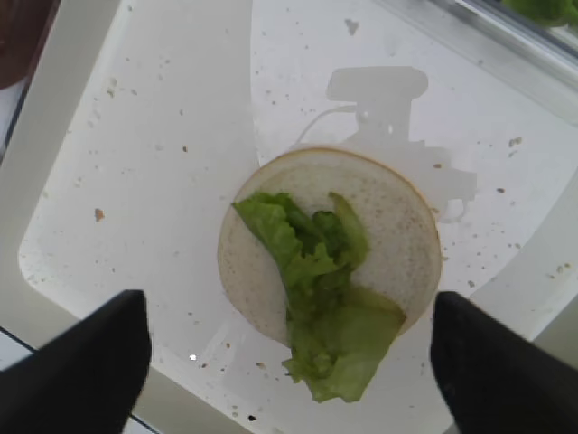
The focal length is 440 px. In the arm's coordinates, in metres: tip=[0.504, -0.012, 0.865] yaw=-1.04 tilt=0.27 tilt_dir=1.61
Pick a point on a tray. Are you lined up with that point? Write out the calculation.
Tray: pixel (136, 181)
Where the gripper would land: (321, 257)
Error right in the image ≈ -0.097 m
Error up in the image ≈ 0.017 m
Image right, in the arm's axes = (cos(yaw), sin(yaw)) = (cos(-1.04), sin(-1.04)) = (0.506, -0.862)
Image up, in the arm's axes = (-sin(yaw), cos(yaw)) = (0.862, 0.506)
Move = error right × image right + error up × image up = -0.097 × (0.506, -0.862) + 0.017 × (0.862, 0.506) = (-0.034, 0.092) m
Target = tip + move = (0.504, -0.012) + (-0.034, 0.092) = (0.470, 0.080) m
Distance to move = √((-0.034)² + 0.092²) = 0.098 m
Lined up (within 0.02 m)? 0.098 ≥ 0.02, so no
